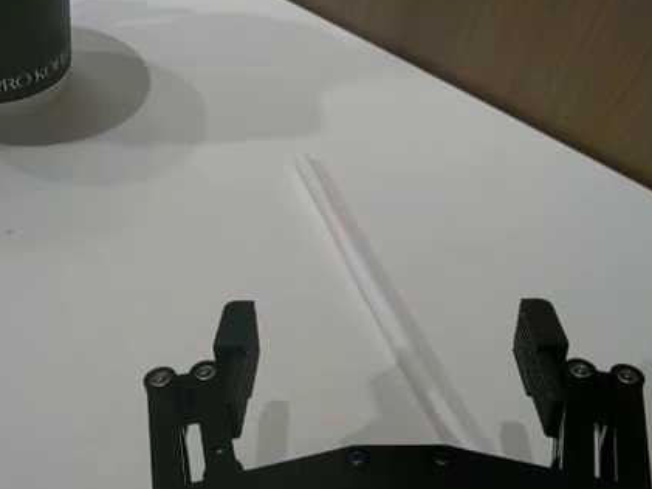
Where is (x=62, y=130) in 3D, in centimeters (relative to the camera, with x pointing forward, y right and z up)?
(27.4, -11.7, 5.1)

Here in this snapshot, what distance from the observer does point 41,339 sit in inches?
8.32

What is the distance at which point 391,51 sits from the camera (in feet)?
1.172

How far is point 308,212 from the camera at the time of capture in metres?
0.270

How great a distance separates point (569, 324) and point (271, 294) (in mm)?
127

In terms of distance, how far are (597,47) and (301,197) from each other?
0.162m

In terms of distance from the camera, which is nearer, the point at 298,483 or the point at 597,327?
the point at 298,483

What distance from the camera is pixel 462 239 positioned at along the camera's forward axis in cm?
27.6

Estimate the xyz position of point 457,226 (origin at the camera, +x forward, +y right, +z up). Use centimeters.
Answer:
(28.0, 6.1, 0.8)

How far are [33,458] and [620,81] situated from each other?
29.4 cm

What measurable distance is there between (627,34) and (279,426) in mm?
236

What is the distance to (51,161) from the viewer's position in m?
0.261

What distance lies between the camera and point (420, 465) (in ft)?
0.383

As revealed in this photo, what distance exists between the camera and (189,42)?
1.093ft

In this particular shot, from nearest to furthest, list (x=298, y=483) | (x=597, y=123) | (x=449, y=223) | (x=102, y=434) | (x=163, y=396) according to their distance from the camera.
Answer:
1. (x=298, y=483)
2. (x=163, y=396)
3. (x=102, y=434)
4. (x=449, y=223)
5. (x=597, y=123)

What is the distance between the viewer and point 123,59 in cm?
31.4

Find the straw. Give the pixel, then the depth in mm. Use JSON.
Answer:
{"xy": [349, 254], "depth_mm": 258}
